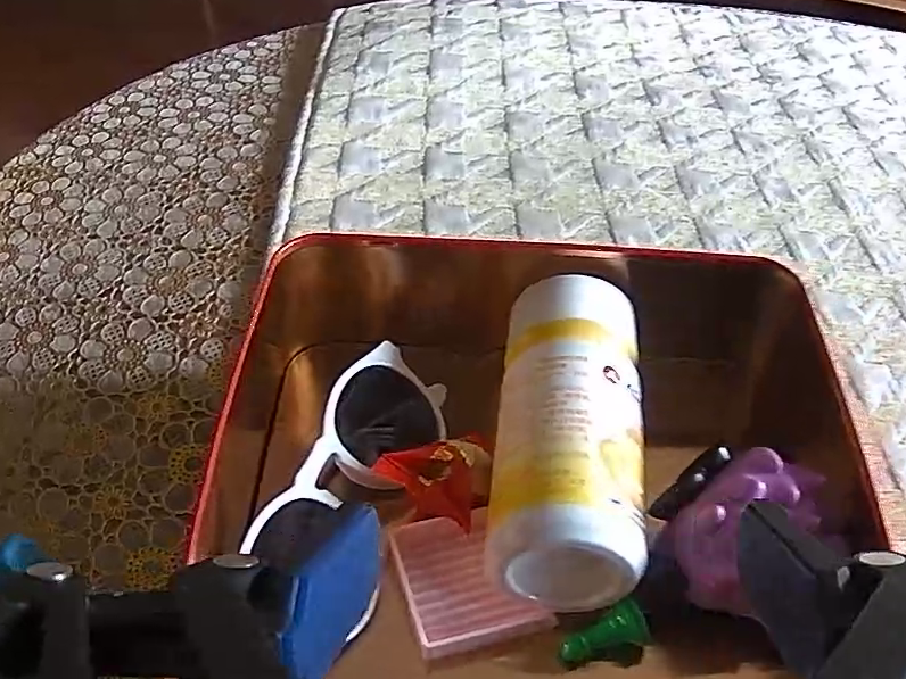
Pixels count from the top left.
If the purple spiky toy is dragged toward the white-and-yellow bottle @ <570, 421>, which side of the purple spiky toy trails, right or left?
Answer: right
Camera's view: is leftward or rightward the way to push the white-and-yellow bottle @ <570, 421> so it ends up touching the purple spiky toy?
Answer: rightward
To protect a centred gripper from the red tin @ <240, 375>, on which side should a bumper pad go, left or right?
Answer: left
